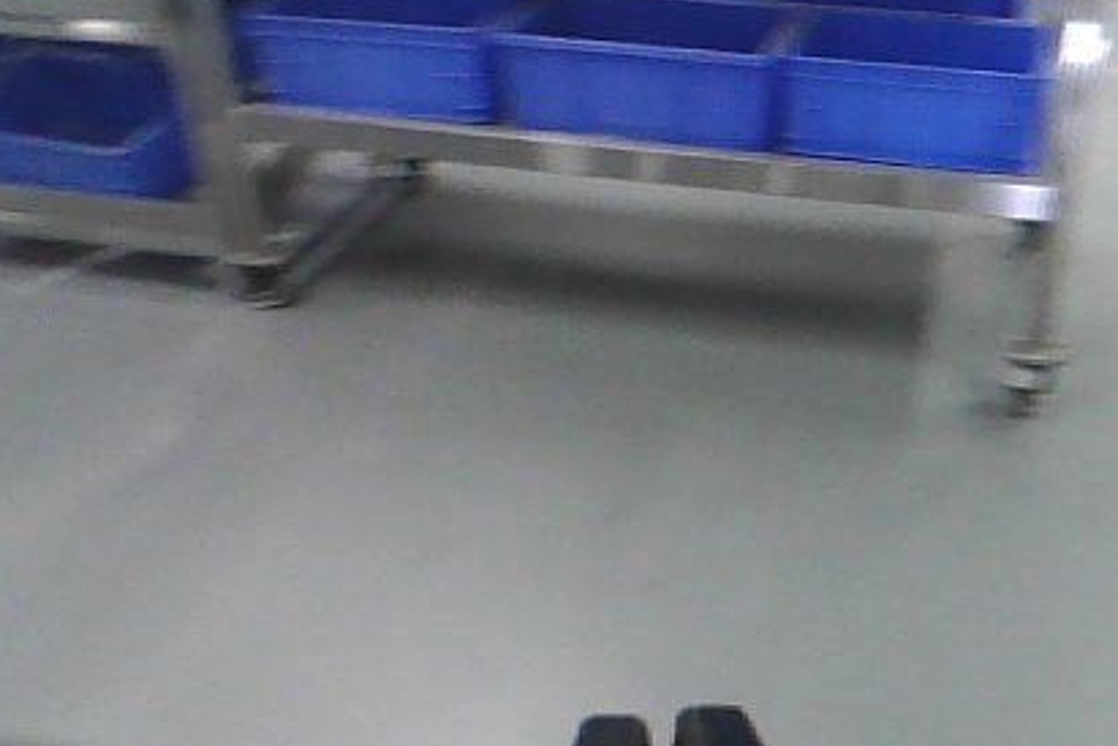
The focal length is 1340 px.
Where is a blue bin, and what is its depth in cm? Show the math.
Position in the image: (888, 88)
Endpoints: (788, 82), (1051, 100)
Span in the image = sqrt((1051 - 788)^2 + (100 - 82)^2) = 264 px
True span: about 40.2 cm
Distance = focal length * true span / span in the image = 1340 * 40.2 / 264 = 204.0 cm
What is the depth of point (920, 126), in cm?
210.0
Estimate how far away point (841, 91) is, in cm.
210.8
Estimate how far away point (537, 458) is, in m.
2.095
